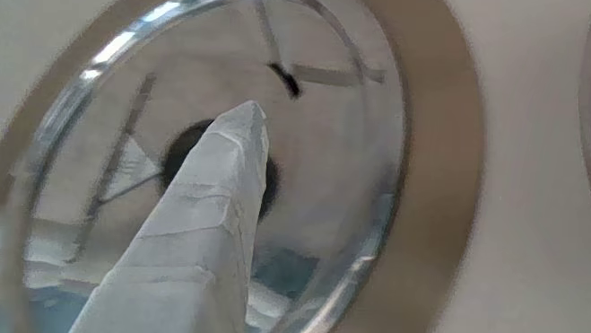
Q1. Pick the nearer of pixel (421,8) and pixel (16,1).
A1. Pixel (421,8)

Q2. Looking at this photo, is pixel (517,38) farther from the camera than pixel (142,151)? Reply YES or NO.
A2. NO

Q3. Depth reading at pixel (455,115)?
A3. Approx. 240 mm

